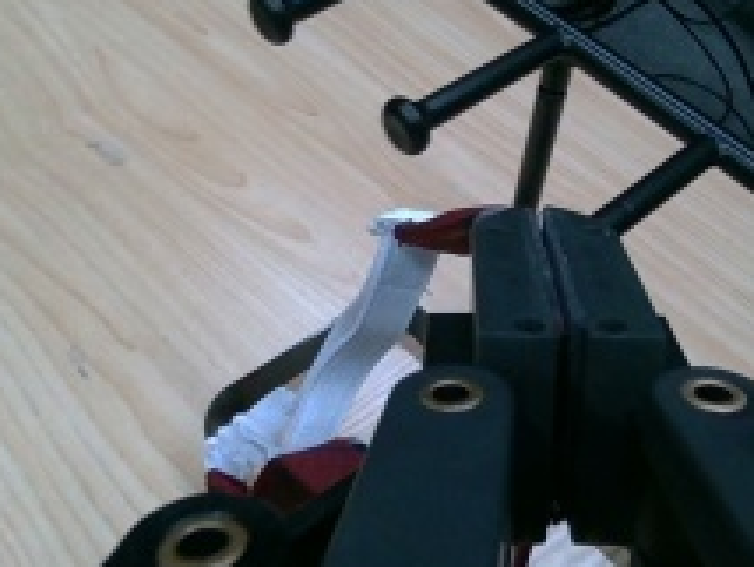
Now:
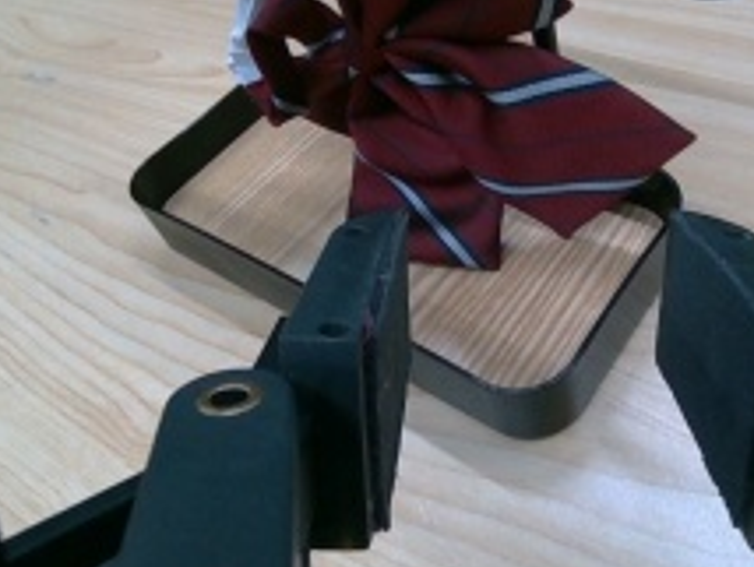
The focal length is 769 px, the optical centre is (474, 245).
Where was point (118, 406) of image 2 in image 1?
out of view
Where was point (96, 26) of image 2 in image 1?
[181, 105]
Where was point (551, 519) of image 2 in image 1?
out of view
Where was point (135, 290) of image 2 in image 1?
hidden
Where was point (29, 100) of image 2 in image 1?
[90, 181]
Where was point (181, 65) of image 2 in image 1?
[266, 207]
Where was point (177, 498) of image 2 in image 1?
on the gripper
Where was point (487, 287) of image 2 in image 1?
out of view
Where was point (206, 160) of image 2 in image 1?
[282, 382]
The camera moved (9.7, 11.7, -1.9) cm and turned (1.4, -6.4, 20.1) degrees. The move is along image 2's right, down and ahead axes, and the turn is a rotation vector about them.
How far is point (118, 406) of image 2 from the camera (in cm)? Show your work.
In image 1: out of view, so can't triangulate
Depth ~ 26.7 cm
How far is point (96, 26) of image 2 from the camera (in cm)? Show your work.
In image 1: (181, 105)
Lens distortion: small
Corrected for the turn = (181, 105) rotated by (-1.4, 6.4, -20.1) degrees = (249, 219)
Shift in y = 219 - 26 = 193 px
Pixels from centre = 219 - 245 = -26 px
Depth = (focal length * move down - pixels from centre * move ahead) / shift = (769 * 11.7 - (-26) * (-1.9)) / 193 = (8997.3 - 49.4) / 193 = 8947.9 / 193 = 46.4 cm
